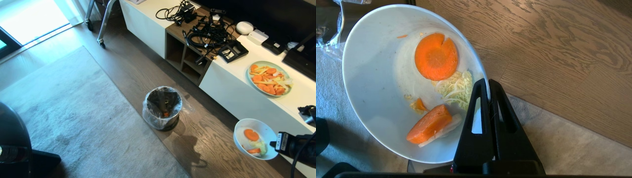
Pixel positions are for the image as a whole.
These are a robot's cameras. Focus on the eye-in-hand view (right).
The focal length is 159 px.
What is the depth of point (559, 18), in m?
0.543
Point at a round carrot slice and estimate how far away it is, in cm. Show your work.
Position in the image: (436, 56)
Edges: (436, 32), (436, 80)
Size in the image = 80 − 32 = 48 px
Real size ≈ 4.1 cm
Distance from the camera = focal length × real size / size in the image = 159 × 4.1 / 48 = 13.6 cm
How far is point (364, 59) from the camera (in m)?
0.127
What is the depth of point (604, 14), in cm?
52.6
